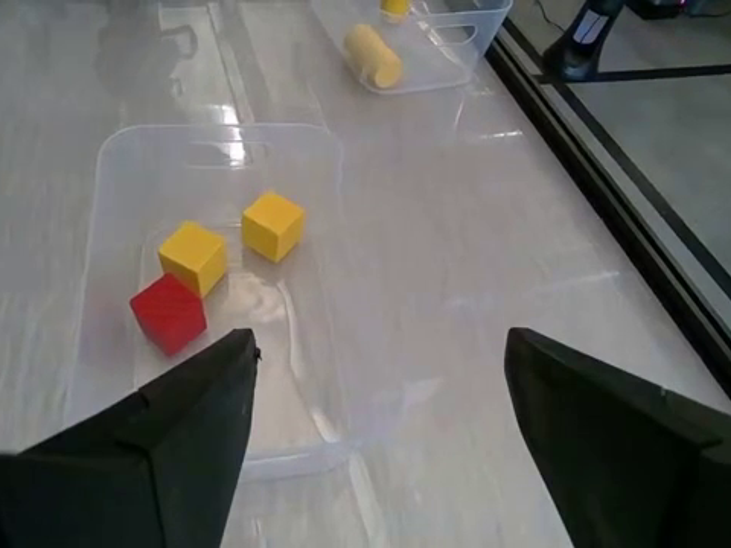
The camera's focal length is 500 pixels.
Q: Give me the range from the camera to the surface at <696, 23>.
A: Maybe 2954 millimetres.
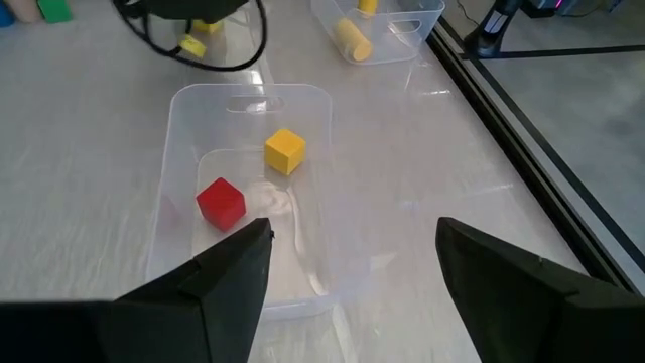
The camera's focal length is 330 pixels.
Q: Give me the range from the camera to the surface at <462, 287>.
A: Maybe 89 millimetres.
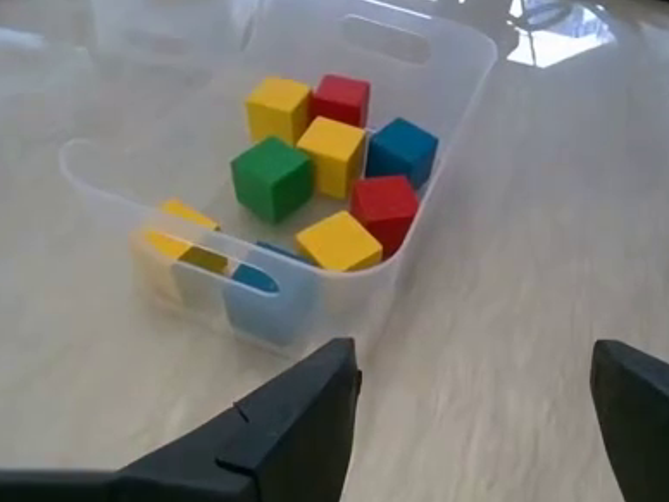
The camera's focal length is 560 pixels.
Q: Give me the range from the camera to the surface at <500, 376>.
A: Maybe 254 millimetres.
